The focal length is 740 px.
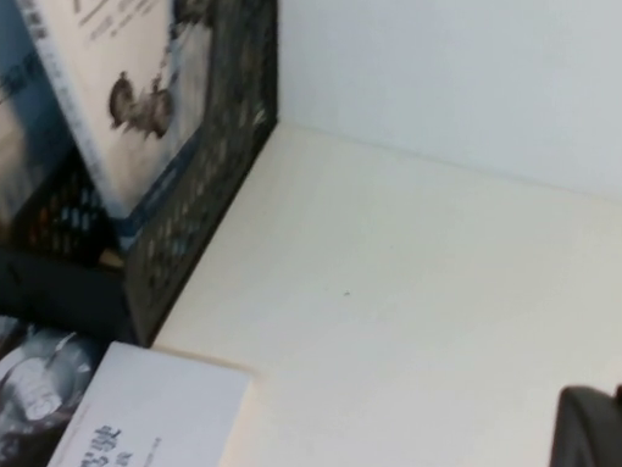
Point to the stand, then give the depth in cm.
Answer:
(207, 176), 55.4 cm

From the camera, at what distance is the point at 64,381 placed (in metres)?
0.510

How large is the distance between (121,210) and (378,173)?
9.02 inches

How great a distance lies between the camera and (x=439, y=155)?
65.3 centimetres

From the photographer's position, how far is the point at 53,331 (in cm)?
53.5

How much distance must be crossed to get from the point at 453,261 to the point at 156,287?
9.13 inches

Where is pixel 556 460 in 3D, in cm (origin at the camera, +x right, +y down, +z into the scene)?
(3.9, 3.6, 11.7)

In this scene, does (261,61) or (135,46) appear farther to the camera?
(261,61)

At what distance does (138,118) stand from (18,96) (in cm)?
9.2

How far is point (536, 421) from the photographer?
502 millimetres

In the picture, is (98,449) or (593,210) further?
(593,210)

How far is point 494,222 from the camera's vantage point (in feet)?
2.011

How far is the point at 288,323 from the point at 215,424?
9.6 centimetres

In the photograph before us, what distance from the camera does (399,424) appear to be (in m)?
0.499

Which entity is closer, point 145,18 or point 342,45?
point 145,18

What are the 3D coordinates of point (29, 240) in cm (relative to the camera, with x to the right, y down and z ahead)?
(-19.0, 0.5, 50.5)

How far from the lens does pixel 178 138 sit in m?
0.571

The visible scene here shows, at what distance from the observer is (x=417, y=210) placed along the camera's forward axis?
62.0 cm
